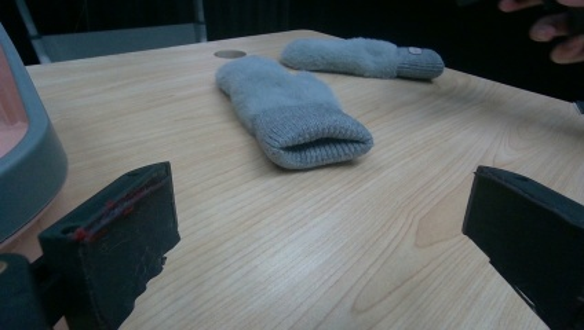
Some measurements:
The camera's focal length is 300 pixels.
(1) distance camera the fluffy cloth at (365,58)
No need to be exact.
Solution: Approx. 40 centimetres.
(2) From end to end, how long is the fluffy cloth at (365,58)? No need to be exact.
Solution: Approx. 21 centimetres.
